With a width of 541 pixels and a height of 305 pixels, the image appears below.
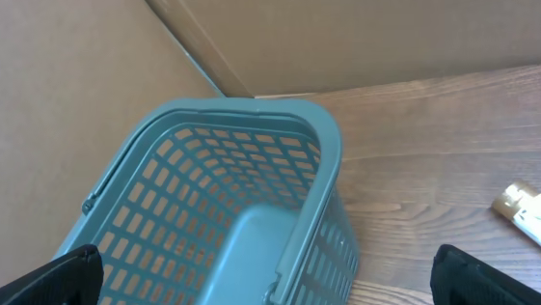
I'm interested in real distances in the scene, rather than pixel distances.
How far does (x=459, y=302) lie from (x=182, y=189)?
447 mm

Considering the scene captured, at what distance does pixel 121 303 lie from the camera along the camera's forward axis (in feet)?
1.37

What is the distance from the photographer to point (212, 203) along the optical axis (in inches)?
20.57

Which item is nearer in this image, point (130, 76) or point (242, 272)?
point (242, 272)

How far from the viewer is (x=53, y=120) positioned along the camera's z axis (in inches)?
20.37

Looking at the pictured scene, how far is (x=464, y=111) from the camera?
20.55 inches

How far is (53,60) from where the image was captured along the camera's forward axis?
52.1cm

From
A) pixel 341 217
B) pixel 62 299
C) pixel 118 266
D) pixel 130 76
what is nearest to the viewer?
pixel 62 299

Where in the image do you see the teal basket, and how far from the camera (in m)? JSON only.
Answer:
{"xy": [329, 155], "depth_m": 0.253}

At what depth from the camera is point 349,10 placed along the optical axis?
0.54 meters

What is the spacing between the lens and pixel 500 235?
1.337ft

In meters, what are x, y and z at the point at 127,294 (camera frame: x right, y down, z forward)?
(-0.195, 0.194, 0.419)

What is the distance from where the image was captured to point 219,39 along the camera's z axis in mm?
706

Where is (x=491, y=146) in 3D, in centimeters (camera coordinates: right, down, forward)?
(32.8, -0.9, 47.3)

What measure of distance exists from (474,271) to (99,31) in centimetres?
69.5

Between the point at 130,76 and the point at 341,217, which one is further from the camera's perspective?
the point at 130,76

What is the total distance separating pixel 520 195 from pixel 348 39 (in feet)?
1.22

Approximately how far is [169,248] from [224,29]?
464 mm
